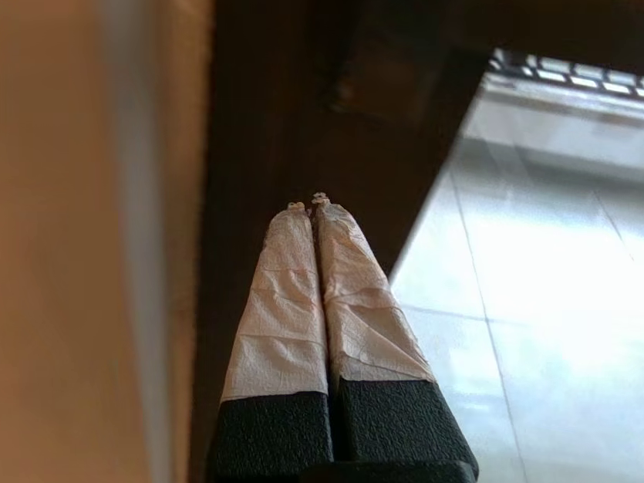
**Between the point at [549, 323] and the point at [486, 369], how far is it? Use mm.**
about 307 millimeters

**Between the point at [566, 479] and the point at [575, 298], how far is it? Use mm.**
about 618 millimeters

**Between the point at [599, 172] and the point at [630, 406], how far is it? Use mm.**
about 1016 millimeters

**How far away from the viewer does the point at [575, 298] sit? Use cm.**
about 166.2 centimeters

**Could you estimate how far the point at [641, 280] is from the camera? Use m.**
about 1.787 meters

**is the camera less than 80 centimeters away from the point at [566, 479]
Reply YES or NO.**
NO

